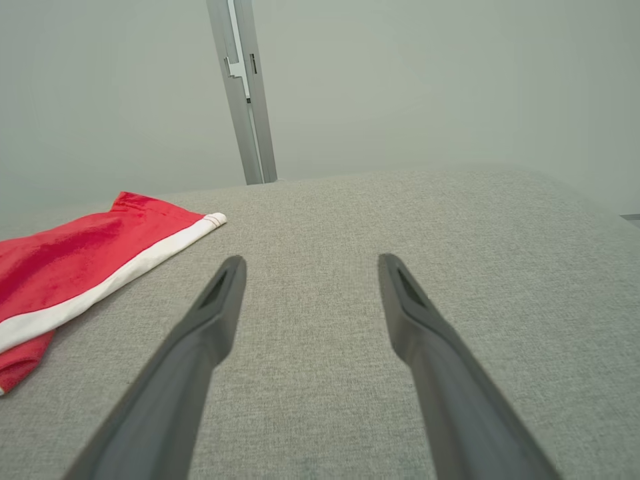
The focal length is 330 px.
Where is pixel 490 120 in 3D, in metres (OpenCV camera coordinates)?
(0.359, -0.253, 0.710)

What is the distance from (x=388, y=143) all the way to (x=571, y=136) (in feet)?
1.323

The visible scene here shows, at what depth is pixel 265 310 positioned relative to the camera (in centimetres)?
24.1

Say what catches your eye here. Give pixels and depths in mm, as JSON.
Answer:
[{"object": "wall", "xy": [406, 80], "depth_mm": 658}]

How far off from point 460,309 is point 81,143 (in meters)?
0.800

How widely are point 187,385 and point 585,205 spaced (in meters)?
0.440

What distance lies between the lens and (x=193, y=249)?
0.309m

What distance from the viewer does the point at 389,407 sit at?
0.184 metres

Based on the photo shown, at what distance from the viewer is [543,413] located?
180 mm

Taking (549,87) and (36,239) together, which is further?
(549,87)

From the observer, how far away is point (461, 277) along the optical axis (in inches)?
10.39

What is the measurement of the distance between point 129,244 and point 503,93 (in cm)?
73.4

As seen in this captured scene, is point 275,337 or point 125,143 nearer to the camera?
point 275,337

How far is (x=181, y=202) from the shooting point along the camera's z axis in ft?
1.358

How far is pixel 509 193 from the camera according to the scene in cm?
38.5

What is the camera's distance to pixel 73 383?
19.8 centimetres

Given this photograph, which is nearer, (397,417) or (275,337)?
(397,417)

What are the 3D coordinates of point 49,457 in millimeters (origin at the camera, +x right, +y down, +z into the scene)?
(-148, 120, 165)
